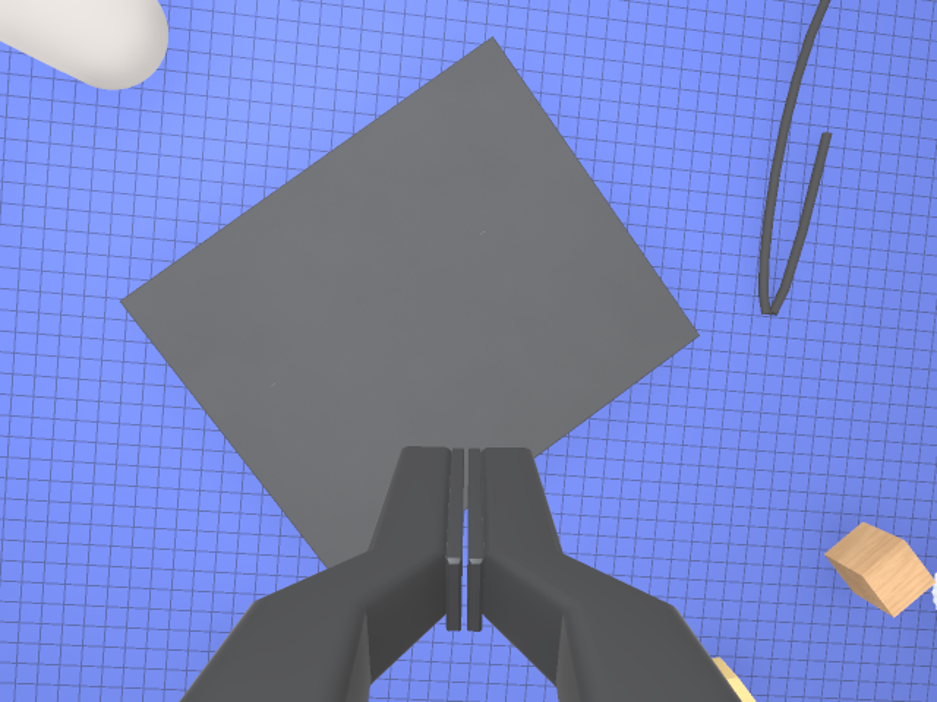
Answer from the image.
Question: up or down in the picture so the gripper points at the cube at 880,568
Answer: Down.

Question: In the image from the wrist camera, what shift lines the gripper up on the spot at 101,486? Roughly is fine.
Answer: Left: 199 mm and down: 123 mm.

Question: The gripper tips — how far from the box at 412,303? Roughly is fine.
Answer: ~187 mm.

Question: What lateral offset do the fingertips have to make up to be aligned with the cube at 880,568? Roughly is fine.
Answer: Right: 224 mm.

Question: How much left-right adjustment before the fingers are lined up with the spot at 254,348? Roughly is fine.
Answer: Left: 105 mm.

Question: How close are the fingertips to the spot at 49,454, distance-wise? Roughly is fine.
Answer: ~304 mm.

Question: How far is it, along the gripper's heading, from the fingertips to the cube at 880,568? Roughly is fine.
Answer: ~154 mm.

